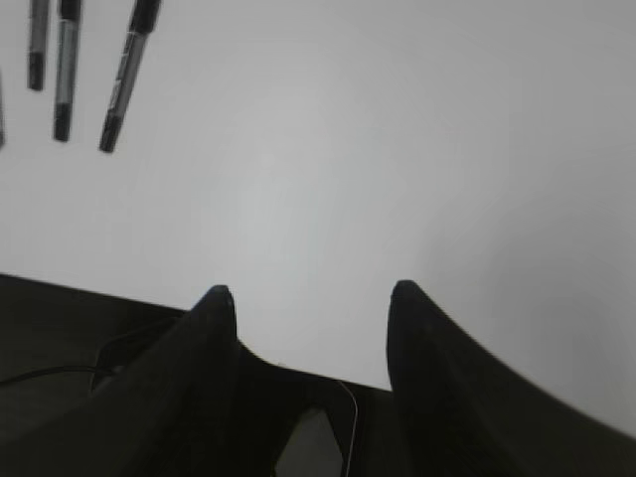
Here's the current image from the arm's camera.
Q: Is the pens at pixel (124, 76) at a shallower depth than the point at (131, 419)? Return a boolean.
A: false
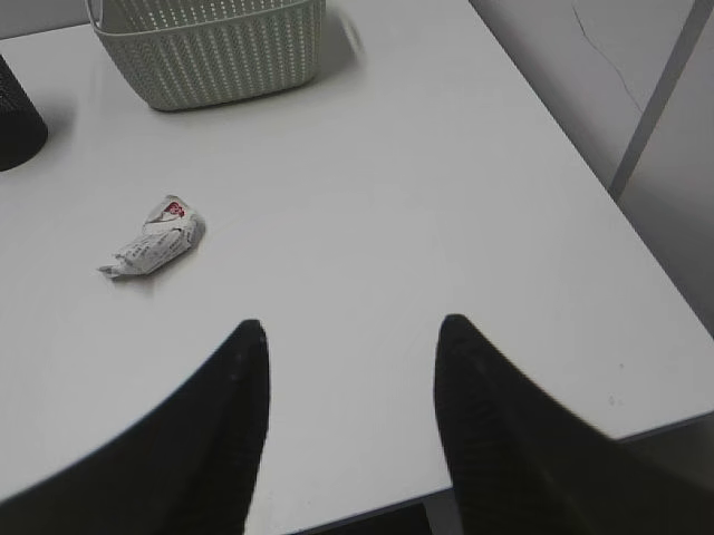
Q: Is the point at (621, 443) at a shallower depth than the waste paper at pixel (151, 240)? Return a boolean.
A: true
